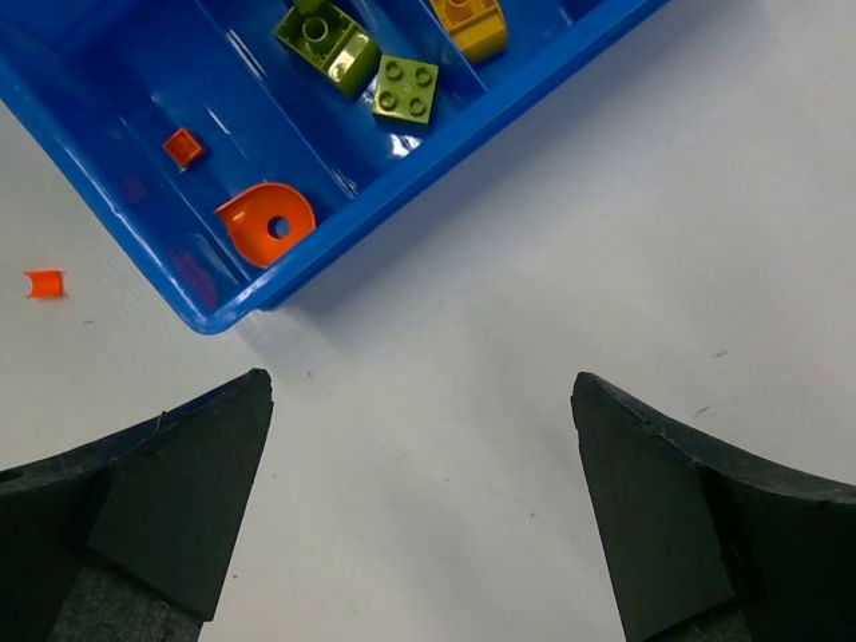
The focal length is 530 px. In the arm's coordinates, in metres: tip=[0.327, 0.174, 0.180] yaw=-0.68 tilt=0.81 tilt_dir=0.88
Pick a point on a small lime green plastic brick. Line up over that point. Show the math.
Small lime green plastic brick: pixel (405, 90)
Going straight down, the gripper lands at: (430, 331)
Offset right in the image ~ -0.012 m
Offset up in the image ~ 0.133 m
Image right, in the arm's axes = (cos(yaw), sin(yaw)) = (cos(-0.68), sin(-0.68)) = (0.778, -0.629)
Image up, in the arm's axes = (-sin(yaw), cos(yaw)) = (0.629, 0.778)
Move = offset right * image right + offset up * image up = -0.012 * (0.778, -0.629) + 0.133 * (0.629, 0.778) = (0.074, 0.111) m
Target = tip + move = (0.327, 0.174) + (0.074, 0.111) = (0.401, 0.285) m
Distance to move = sqrt(0.074**2 + 0.111**2) = 0.133 m
Lined up before moving (within 0.02 m)? 0.133 >= 0.02, so no
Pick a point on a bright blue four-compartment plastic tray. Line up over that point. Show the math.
Bright blue four-compartment plastic tray: pixel (102, 76)
Going straight down, the gripper lands at: (430, 331)
Offset right in the image ~ -0.188 m
Offset up in the image ~ 0.147 m
Image right, in the arm's axes = (cos(yaw), sin(yaw)) = (cos(-0.68), sin(-0.68)) = (0.778, -0.629)
Image up, in the arm's axes = (-sin(yaw), cos(yaw)) = (0.629, 0.778)
Move = offset right * image right + offset up * image up = -0.188 * (0.778, -0.629) + 0.147 * (0.629, 0.778) = (-0.054, 0.233) m
Target = tip + move = (0.327, 0.174) + (-0.054, 0.233) = (0.273, 0.407) m
Distance to move = sqrt((-0.054)**2 + 0.233**2) = 0.239 m
Lined up before moving (within 0.02 m)? 0.239 >= 0.02, so no
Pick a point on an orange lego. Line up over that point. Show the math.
Orange lego: pixel (182, 146)
Going straight down, the gripper lands at: (430, 331)
Offset right in the image ~ -0.142 m
Offset up in the image ~ 0.107 m
Image right, in the arm's axes = (cos(yaw), sin(yaw)) = (cos(-0.68), sin(-0.68)) = (0.778, -0.629)
Image up, in the arm's axes = (-sin(yaw), cos(yaw)) = (0.629, 0.778)
Move = offset right * image right + offset up * image up = -0.142 * (0.778, -0.629) + 0.107 * (0.629, 0.778) = (-0.043, 0.173) m
Target = tip + move = (0.327, 0.174) + (-0.043, 0.173) = (0.284, 0.347) m
Distance to move = sqrt((-0.043)**2 + 0.173**2) = 0.178 m
Lined up before moving (within 0.02 m)? 0.178 >= 0.02, so no
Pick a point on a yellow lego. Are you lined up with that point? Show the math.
Yellow lego: pixel (474, 23)
Going straight down, the gripper lands at: (430, 331)
Offset right in the image ~ 0.025 m
Offset up in the image ~ 0.168 m
Image right, in the arm's axes = (cos(yaw), sin(yaw)) = (cos(-0.68), sin(-0.68)) = (0.778, -0.629)
Image up, in the arm's axes = (-sin(yaw), cos(yaw)) = (0.629, 0.778)
Move = offset right * image right + offset up * image up = 0.025 * (0.778, -0.629) + 0.168 * (0.629, 0.778) = (0.125, 0.115) m
Target = tip + move = (0.327, 0.174) + (0.125, 0.115) = (0.452, 0.289) m
Distance to move = sqrt(0.125**2 + 0.115**2) = 0.170 m
Lined up (within 0.02 m)? 0.170 >= 0.02, so no
